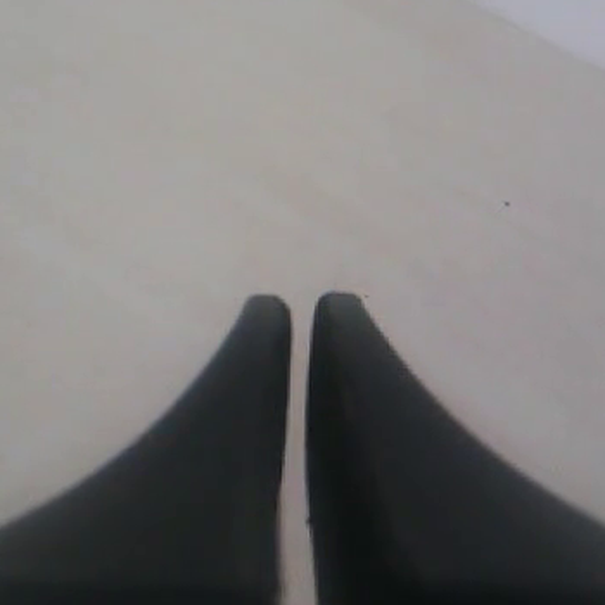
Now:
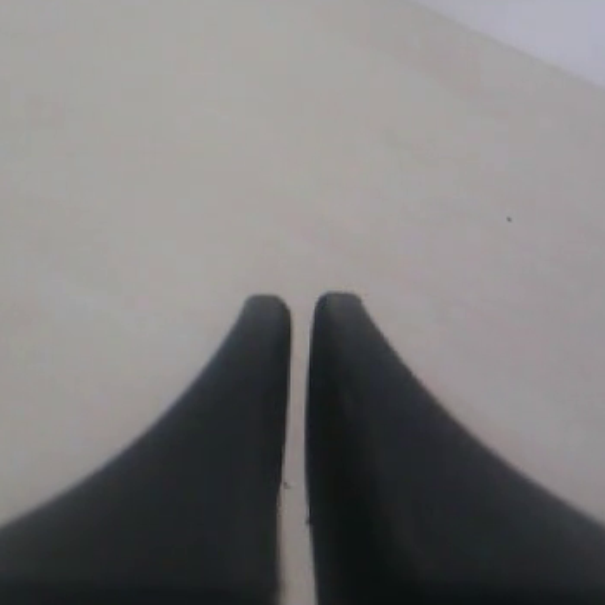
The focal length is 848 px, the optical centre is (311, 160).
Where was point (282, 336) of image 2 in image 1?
on the gripper
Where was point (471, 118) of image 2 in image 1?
[477, 104]
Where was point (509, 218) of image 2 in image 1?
[510, 211]
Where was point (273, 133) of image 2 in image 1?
[274, 109]
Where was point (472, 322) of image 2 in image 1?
[467, 317]
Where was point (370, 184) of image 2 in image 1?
[371, 167]
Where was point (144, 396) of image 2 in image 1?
[126, 378]
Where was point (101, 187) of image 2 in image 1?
[93, 155]
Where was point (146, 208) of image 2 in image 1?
[138, 180]
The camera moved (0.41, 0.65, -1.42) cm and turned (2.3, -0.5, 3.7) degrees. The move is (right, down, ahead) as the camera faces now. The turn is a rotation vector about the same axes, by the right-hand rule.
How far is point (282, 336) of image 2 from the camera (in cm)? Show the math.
Match in image 1: it moves with the camera, so can't triangulate
Depth by eye ≈ 10.3 cm
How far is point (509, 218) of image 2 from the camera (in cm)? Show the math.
Match in image 1: (510, 211)
Lens distortion: small
With the camera's turn undone = (510, 211) rotated by (-2.3, 0.5, -3.7) degrees = (522, 232)
Shift in y = 232 − 218 = 14 px
Pixels from centre = 232 − 160 = 72 px
Depth = (focal length × move down − pixels from centre × move ahead) ÷ shift = (848 × 0.65 − 72 × (-1.42)) ÷ 14 = (551.2 − (-102.24)) ÷ 14 = 653.44 ÷ 14 = 46.7 cm
